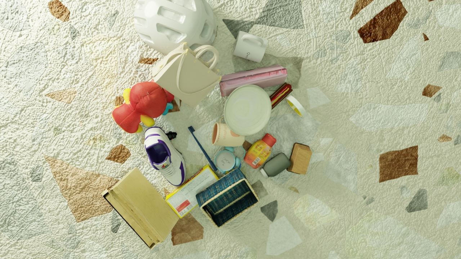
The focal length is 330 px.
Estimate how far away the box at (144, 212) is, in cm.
114.6
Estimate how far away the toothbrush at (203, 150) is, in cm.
119.5
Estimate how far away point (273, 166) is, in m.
1.177
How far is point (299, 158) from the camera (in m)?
1.181
